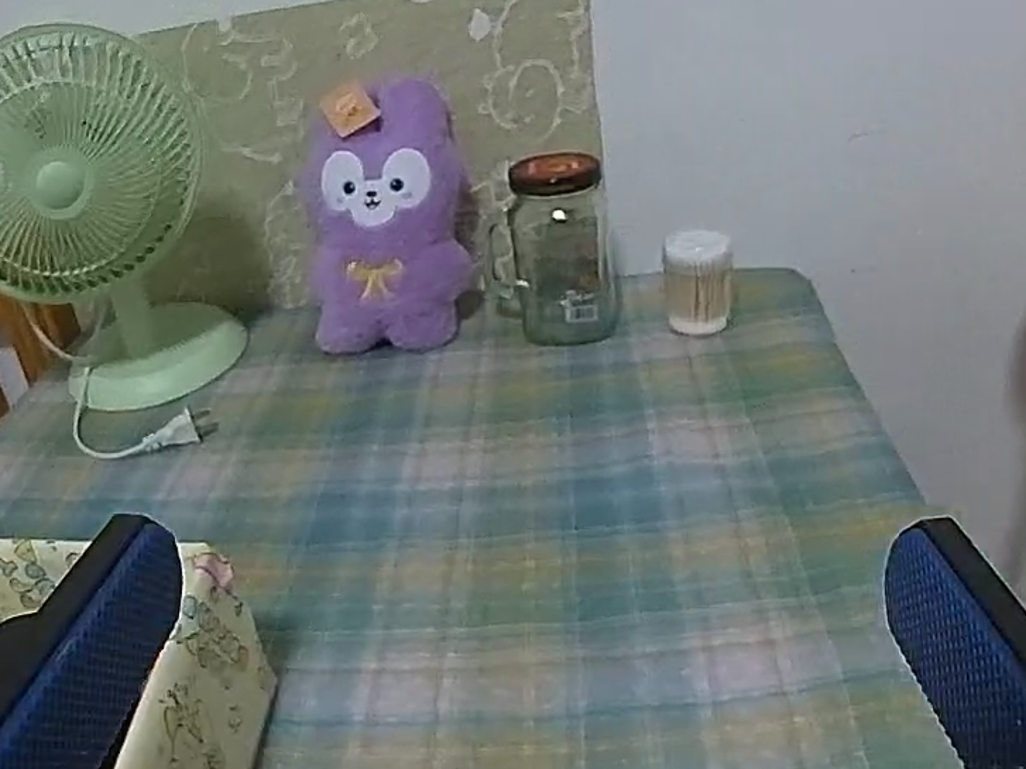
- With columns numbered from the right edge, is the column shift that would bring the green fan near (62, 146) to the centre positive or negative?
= negative
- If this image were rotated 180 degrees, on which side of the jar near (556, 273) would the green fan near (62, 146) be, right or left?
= right
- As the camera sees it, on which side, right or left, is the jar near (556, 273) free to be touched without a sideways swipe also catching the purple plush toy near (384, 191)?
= right
